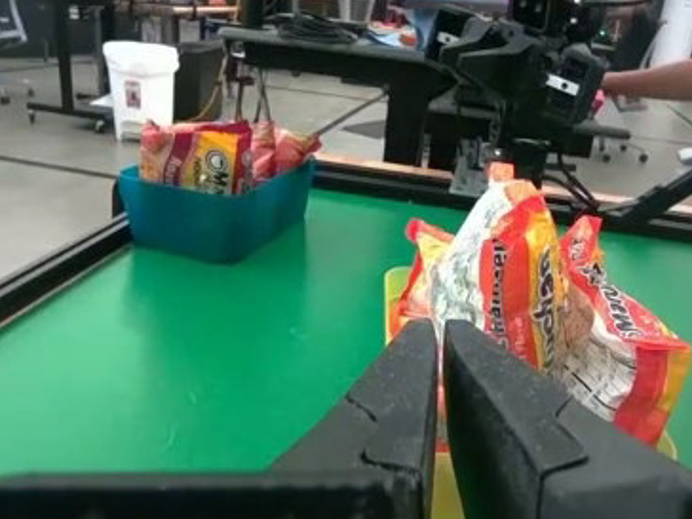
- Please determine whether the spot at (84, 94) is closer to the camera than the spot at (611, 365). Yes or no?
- no
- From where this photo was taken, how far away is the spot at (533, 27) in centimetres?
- about 54.8 cm
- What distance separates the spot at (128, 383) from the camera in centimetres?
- about 39.2 cm
